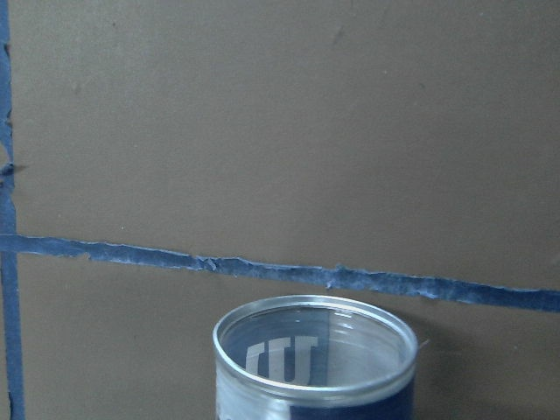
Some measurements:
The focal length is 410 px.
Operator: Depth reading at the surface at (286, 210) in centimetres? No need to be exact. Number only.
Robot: 19
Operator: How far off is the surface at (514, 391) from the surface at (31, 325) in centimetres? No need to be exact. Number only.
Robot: 24
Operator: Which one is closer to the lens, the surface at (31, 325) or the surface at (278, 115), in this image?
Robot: surface at (278, 115)
